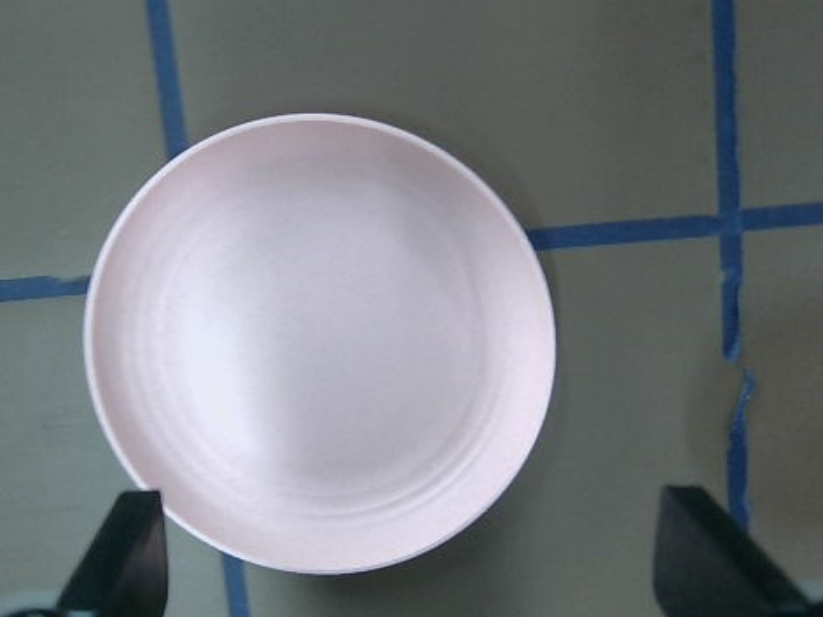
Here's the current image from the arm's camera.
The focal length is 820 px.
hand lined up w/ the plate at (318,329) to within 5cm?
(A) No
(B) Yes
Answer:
B
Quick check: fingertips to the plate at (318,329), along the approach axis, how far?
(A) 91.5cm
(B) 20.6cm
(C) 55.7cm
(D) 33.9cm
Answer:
B
